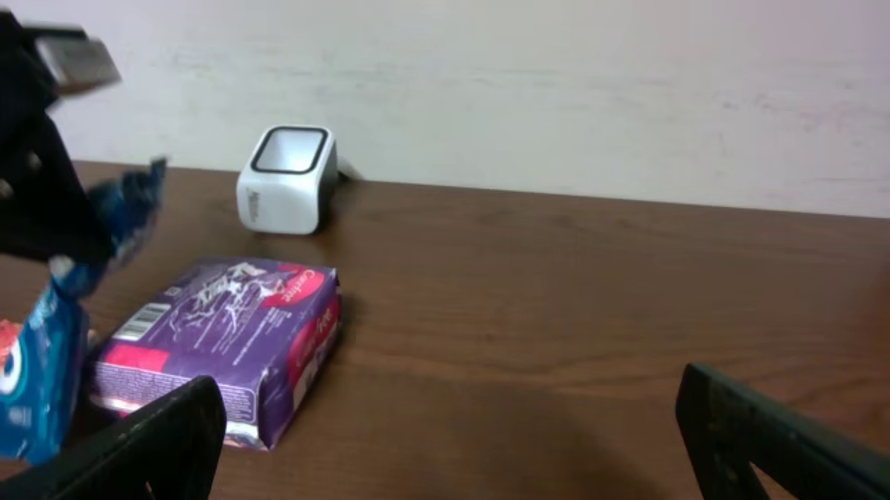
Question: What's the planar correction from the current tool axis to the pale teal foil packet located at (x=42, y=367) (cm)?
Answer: left: 20.9 cm; down: 8.3 cm

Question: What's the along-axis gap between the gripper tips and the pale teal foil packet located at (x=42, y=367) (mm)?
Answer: 113 mm

